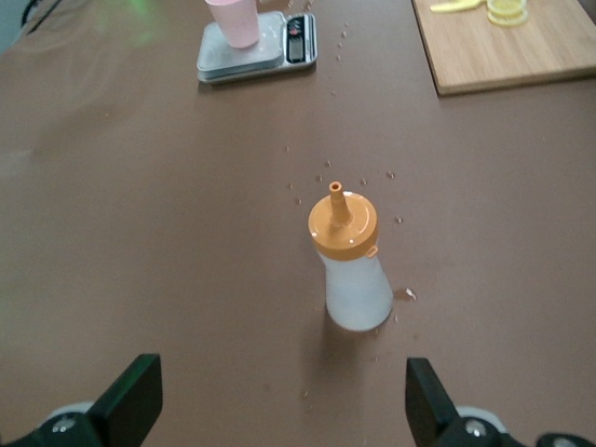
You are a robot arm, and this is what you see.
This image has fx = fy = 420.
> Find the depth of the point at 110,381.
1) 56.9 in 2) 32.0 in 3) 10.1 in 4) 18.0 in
4) 18.0 in
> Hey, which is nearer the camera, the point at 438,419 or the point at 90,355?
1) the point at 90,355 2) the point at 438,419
2) the point at 438,419
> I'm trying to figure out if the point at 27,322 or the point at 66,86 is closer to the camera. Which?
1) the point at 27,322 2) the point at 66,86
1) the point at 27,322
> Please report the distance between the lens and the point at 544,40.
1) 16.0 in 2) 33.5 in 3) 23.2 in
3) 23.2 in
